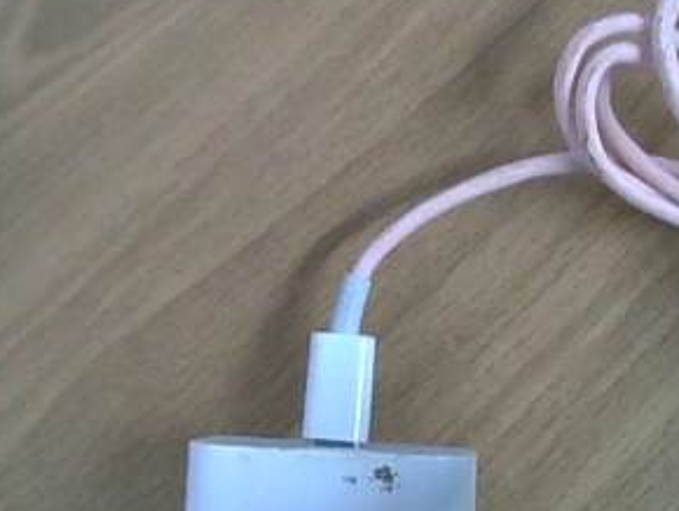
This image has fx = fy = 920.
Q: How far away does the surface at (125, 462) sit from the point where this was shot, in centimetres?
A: 15.9 centimetres
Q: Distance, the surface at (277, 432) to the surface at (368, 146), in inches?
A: 2.0 inches
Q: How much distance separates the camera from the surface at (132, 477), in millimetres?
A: 158 millimetres
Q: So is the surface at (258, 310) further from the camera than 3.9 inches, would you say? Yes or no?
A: yes
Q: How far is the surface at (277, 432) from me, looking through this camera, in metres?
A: 0.157 metres
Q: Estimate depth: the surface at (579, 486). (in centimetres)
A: 15.0 centimetres
